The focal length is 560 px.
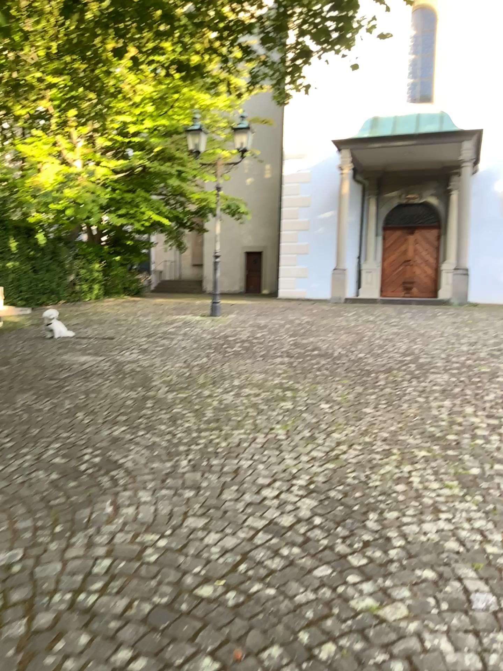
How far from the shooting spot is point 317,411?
409cm

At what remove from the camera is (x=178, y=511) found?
2557 millimetres

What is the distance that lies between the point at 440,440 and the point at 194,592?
6.58ft

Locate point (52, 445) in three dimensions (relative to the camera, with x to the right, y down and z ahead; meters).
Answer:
(-1.24, 0.74, 3.49)

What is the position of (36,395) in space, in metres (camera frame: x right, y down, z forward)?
(-1.84, 0.58, 4.79)

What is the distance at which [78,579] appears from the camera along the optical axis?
2076 millimetres

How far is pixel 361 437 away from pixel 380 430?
0.21 meters

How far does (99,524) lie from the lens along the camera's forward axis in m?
2.46

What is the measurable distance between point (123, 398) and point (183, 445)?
1.37 m

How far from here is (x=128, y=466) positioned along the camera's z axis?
310cm

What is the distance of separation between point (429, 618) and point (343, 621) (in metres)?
0.28

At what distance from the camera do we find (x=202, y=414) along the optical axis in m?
4.07

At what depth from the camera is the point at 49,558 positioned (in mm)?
2215

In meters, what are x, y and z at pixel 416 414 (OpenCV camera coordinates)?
(1.19, 0.62, 3.98)

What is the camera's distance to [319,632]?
1.75 meters

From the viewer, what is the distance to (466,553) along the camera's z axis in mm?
2164
